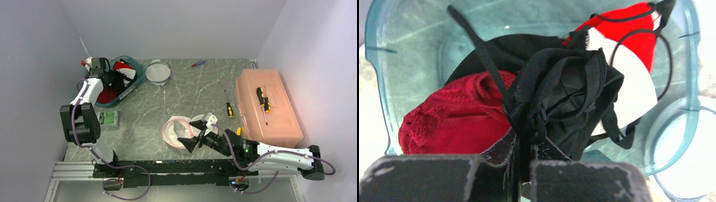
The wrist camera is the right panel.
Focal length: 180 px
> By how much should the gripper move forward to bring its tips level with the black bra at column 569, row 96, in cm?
0.9
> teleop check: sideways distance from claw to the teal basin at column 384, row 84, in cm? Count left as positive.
13.1
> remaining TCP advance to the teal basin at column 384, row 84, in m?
0.032
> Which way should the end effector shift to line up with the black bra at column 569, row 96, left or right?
right
